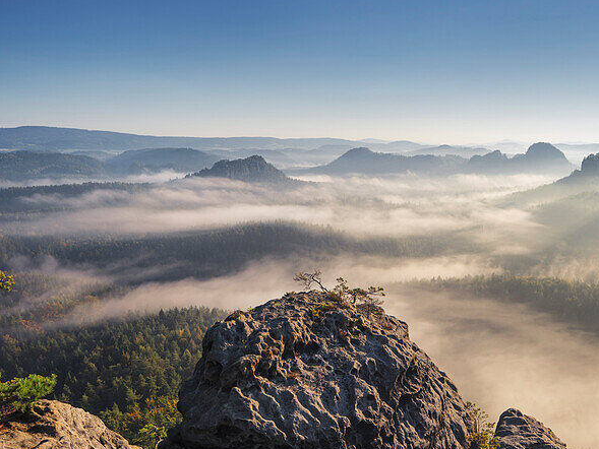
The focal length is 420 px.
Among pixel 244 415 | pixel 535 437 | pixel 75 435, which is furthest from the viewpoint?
pixel 535 437

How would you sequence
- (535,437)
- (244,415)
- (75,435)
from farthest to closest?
(535,437) > (244,415) > (75,435)

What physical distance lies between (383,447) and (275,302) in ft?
36.1

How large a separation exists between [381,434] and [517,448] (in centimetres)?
1444

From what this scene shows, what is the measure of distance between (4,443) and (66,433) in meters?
1.71

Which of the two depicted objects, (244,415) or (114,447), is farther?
(244,415)

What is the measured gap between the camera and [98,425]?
1535 centimetres

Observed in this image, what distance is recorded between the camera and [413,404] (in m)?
25.9

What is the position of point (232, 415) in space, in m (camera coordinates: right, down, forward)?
(-3.22, 9.64, 19.58)

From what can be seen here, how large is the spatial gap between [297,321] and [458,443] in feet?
52.1

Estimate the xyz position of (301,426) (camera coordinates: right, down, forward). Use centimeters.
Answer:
(17, 1052, 2013)

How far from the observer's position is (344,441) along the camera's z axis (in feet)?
68.0

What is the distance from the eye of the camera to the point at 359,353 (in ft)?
83.2

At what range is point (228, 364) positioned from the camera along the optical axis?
852 inches

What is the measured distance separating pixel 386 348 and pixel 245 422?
10.8m

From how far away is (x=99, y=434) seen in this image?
14599 millimetres

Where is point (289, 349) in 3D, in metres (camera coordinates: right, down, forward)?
(-0.50, 7.56, 23.53)

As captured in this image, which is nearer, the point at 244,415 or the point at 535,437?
the point at 244,415

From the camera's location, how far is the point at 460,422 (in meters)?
29.5

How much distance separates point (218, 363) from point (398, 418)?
38.5 feet

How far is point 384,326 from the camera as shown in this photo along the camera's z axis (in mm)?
28864

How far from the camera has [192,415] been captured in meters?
21.2
